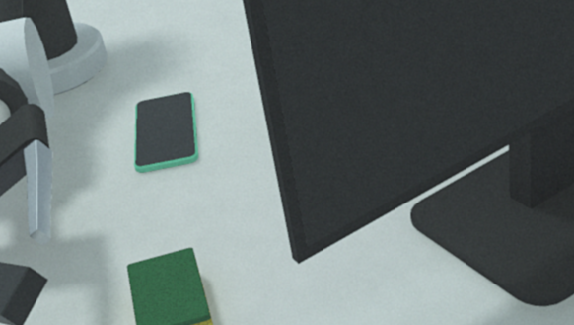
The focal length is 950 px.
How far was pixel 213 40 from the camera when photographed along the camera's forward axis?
1.220 m

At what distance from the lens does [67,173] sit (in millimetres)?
1014

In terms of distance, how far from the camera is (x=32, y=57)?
97.2 centimetres

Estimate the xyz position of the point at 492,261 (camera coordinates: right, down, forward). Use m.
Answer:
(0.169, 0.081, 0.789)

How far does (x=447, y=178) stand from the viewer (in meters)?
0.740

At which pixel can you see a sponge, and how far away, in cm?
(170, 303), 77.2 cm

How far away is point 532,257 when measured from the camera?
786 mm

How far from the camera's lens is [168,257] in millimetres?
822

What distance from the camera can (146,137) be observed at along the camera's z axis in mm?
1033

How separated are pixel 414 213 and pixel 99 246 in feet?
0.980

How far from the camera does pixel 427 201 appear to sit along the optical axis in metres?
0.867

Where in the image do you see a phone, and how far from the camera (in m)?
[165,132], 1.036 m

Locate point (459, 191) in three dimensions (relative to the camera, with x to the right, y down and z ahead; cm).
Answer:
(15.6, 2.6, 87.2)

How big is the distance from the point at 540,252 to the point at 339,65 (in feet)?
0.895

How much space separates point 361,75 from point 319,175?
0.245ft
